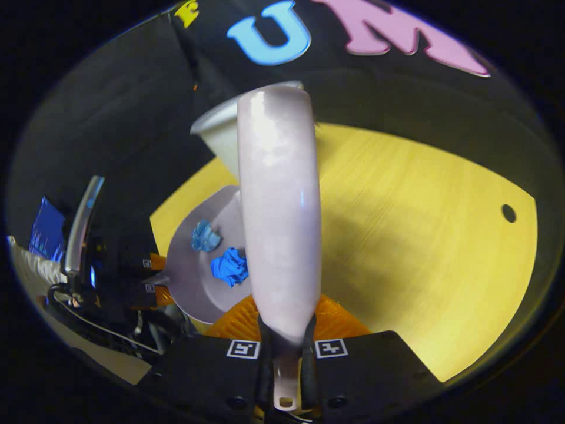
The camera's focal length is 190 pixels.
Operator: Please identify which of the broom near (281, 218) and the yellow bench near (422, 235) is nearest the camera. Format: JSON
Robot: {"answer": "broom"}
